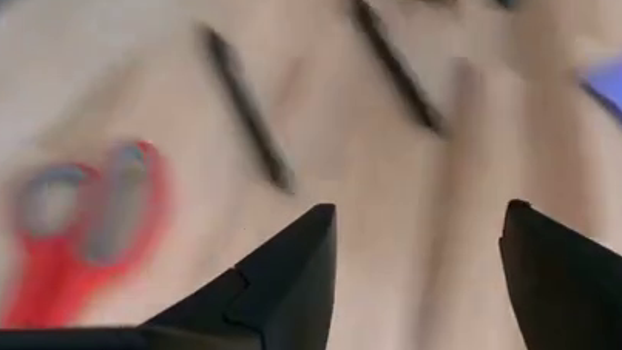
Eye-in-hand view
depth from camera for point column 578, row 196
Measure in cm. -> ~24.9cm
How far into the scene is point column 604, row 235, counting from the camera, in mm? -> ~235mm
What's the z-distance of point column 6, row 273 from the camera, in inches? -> ~9.7in
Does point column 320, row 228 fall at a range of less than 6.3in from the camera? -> Yes
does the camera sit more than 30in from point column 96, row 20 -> No
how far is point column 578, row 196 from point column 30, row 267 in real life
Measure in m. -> ~0.262m
